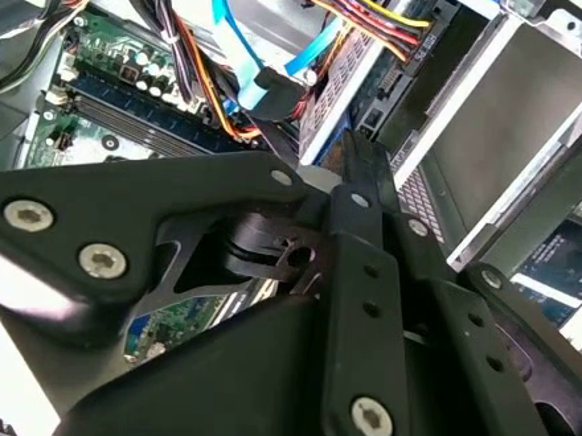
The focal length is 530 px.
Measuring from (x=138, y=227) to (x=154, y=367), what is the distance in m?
0.023

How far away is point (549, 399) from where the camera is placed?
0.330 ft

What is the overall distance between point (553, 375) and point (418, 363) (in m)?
0.032

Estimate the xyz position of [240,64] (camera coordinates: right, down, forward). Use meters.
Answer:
(-0.015, -0.046, 0.155)

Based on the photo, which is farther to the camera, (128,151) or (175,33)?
(128,151)

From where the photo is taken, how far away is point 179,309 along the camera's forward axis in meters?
0.465

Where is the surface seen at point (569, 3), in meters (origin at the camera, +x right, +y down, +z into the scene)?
(0.102, -0.078, 0.182)

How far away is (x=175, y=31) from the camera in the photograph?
0.911 ft

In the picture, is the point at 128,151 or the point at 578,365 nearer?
the point at 578,365

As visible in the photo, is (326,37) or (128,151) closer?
(326,37)

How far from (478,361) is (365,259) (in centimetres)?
2.6

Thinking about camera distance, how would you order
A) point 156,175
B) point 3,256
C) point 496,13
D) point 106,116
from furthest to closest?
point 106,116 > point 496,13 > point 156,175 > point 3,256

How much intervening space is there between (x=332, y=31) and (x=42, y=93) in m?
0.216

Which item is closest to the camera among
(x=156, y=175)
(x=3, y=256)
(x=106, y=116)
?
(x=3, y=256)

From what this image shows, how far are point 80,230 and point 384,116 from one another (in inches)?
6.34

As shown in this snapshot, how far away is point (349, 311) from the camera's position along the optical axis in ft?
0.264

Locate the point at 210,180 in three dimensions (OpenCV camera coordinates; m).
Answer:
(-0.015, -0.007, 0.100)

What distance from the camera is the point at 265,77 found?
0.485ft

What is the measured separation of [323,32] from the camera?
0.928 feet

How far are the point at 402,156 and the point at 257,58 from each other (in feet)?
0.312

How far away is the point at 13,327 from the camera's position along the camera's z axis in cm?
7.0

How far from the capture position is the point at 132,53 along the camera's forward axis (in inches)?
13.42

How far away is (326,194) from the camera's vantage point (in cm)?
12.2
